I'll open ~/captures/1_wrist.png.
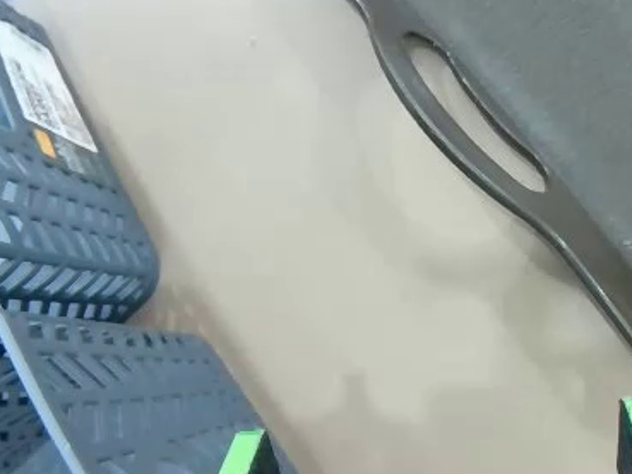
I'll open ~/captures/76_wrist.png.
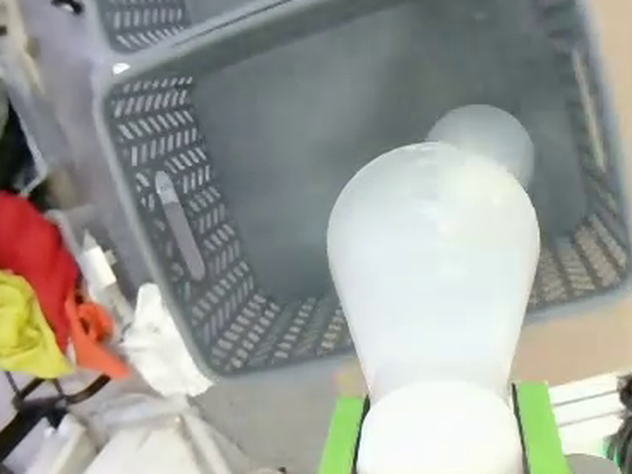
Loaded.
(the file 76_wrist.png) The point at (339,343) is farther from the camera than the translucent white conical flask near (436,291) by 25.9 cm.
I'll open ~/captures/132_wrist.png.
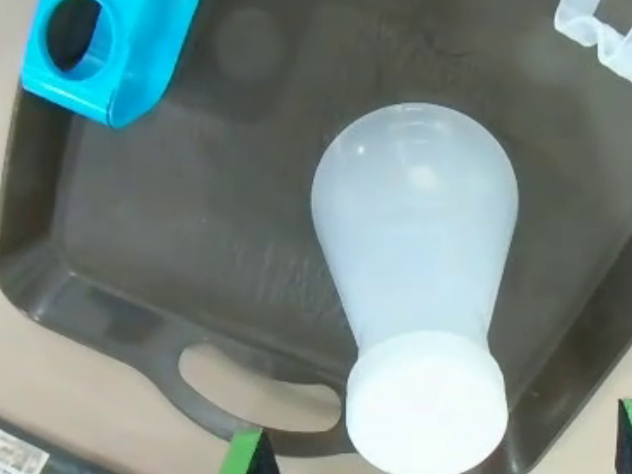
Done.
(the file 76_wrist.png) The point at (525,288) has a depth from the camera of 18.3 cm.
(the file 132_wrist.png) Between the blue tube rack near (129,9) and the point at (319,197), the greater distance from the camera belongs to the point at (319,197).
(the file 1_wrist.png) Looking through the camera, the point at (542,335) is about 22.7 cm away.
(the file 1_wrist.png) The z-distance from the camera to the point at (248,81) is 28.5 cm.
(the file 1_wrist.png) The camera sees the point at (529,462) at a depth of 22.3 cm.
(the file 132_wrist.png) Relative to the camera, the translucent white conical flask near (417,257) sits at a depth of 17.3 cm.
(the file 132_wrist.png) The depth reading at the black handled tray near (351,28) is 23.3 cm.
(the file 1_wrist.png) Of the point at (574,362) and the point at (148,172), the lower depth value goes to the point at (574,362).
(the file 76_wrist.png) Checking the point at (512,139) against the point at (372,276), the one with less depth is the point at (372,276).
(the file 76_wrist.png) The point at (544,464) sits 11.1 cm from the camera.
